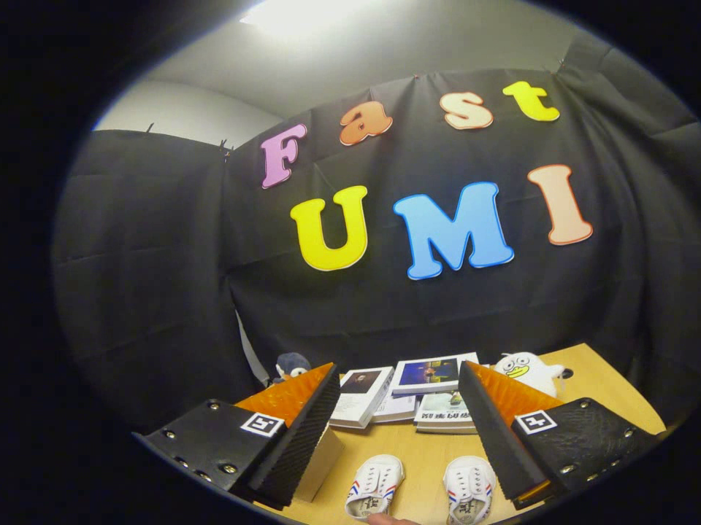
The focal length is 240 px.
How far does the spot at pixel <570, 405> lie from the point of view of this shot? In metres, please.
0.05 m
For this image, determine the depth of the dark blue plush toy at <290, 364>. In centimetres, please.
59 cm
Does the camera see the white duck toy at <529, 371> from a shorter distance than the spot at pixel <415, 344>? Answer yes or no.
yes
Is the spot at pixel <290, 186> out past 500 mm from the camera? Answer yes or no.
yes
